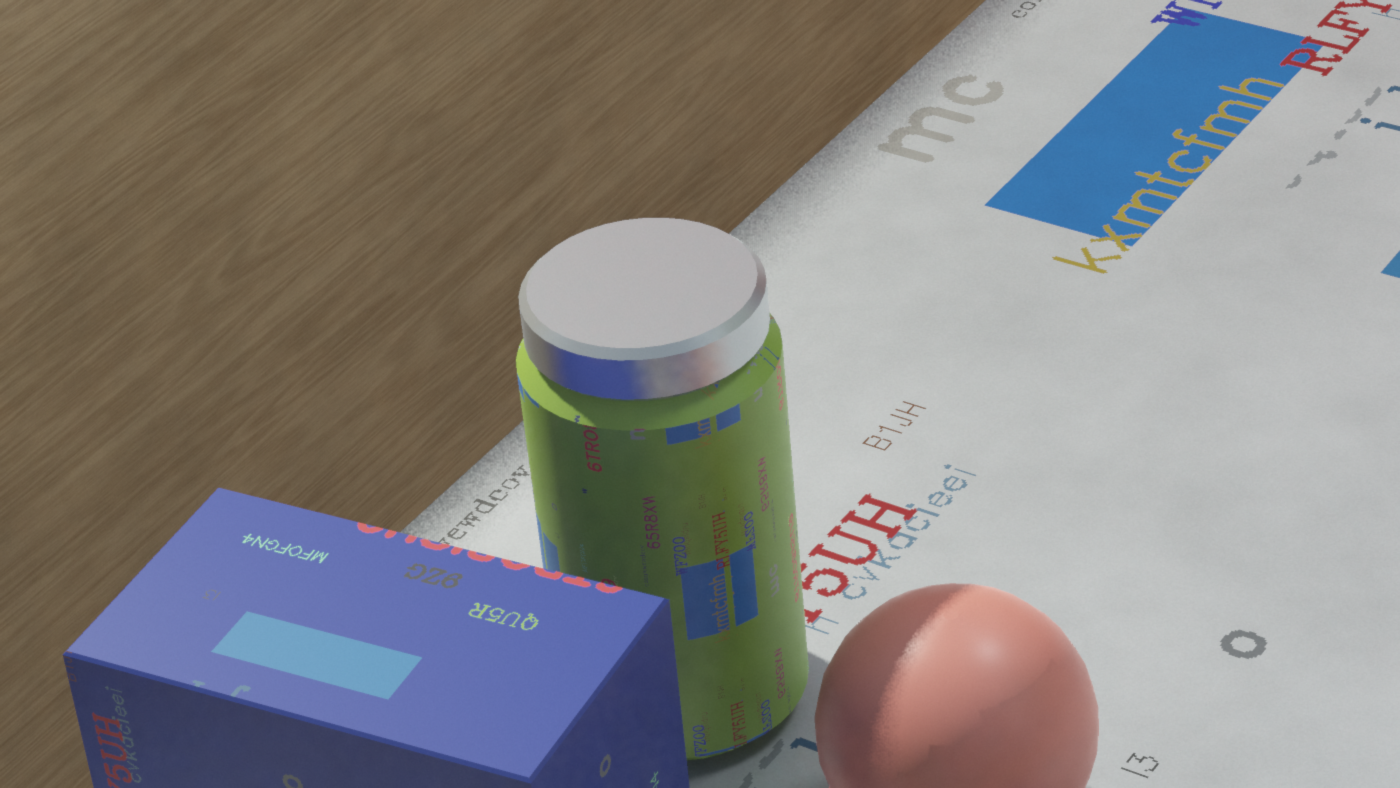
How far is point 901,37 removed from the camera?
1650 millimetres

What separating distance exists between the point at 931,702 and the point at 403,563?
0.126m

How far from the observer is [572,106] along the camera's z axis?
1.437 meters

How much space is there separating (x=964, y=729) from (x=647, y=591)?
89mm

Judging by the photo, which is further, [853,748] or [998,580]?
[998,580]

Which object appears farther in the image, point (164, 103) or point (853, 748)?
point (164, 103)

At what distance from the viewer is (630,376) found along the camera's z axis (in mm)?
844

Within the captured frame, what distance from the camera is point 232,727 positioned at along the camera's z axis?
0.823 m

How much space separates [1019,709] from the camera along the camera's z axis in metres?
0.838

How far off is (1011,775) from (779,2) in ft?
2.481

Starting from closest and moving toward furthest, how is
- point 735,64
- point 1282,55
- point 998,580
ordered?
1. point 998,580
2. point 1282,55
3. point 735,64

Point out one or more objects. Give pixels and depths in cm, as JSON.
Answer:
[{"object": "jar", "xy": [671, 455], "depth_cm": 85.4}]

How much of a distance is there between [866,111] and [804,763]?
30.7 centimetres

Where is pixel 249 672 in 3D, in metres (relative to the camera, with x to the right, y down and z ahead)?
(-0.101, 0.062, 0.825)

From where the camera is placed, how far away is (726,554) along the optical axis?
87.6cm

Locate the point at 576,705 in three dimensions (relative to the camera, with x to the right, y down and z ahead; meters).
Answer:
(-0.027, 0.068, 0.806)

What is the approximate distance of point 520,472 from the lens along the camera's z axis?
1.019 m

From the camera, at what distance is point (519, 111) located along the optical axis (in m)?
1.406
